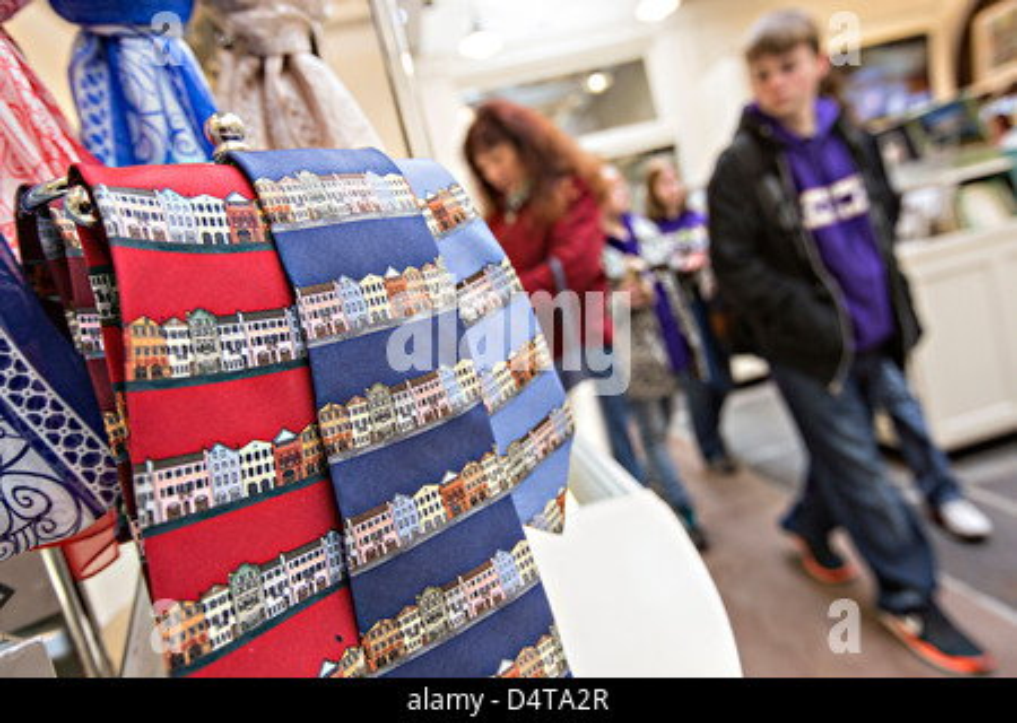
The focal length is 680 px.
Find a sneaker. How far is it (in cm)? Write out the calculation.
Location: (939, 642)
Opposite edges: (882, 613), (991, 672)
Size in the image = √((991 − 882)² + (672 − 613)²) = 124 px
Real size ≈ 23.5 cm
Depth = focal length × real size ÷ size in the image = 680 × 23.5 ÷ 124 = 128.9 cm
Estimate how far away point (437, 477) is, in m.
0.492
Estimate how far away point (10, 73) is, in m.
0.553
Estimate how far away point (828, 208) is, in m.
1.342
